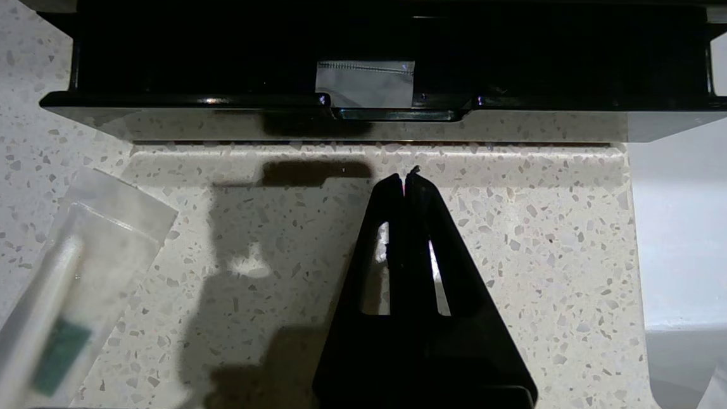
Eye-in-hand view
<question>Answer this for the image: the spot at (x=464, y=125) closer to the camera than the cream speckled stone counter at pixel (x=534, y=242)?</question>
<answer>yes</answer>
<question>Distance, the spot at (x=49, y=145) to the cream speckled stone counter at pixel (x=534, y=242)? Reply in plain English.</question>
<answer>Taking depth into account, the spot at (x=49, y=145) and the cream speckled stone counter at pixel (x=534, y=242) are 210 millimetres apart.</answer>
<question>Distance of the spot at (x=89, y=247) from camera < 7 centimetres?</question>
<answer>no</answer>
